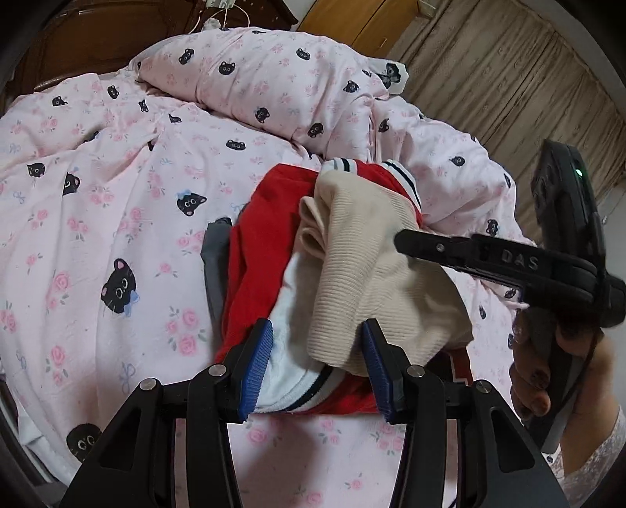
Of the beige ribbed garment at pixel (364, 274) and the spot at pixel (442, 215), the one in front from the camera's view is the beige ribbed garment at pixel (364, 274).
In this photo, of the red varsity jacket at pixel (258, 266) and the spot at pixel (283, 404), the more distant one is the red varsity jacket at pixel (258, 266).
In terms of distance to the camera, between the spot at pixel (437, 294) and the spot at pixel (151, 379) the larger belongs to the spot at pixel (437, 294).
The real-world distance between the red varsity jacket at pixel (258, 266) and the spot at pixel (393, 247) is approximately 8.4cm.
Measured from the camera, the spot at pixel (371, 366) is 8.9cm away.
